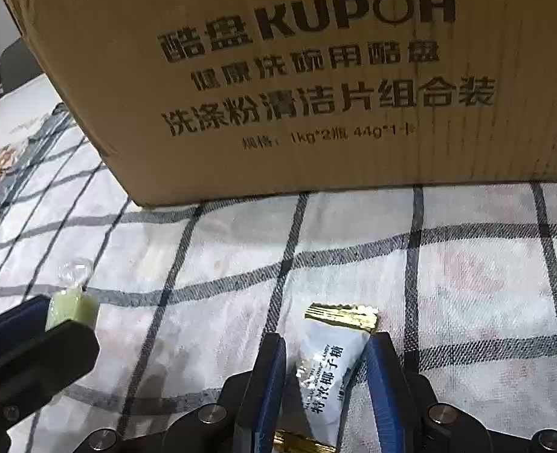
<question>which is deeper pixel column 196, row 419 or pixel column 506, row 92</question>
<answer>Pixel column 506, row 92.</answer>
<question>which is deeper pixel column 266, row 413 or pixel column 358, row 96</question>
<answer>Pixel column 358, row 96.</answer>
<question>which is deeper pixel column 505, row 354 or pixel column 505, row 259</question>
<answer>Pixel column 505, row 259.</answer>
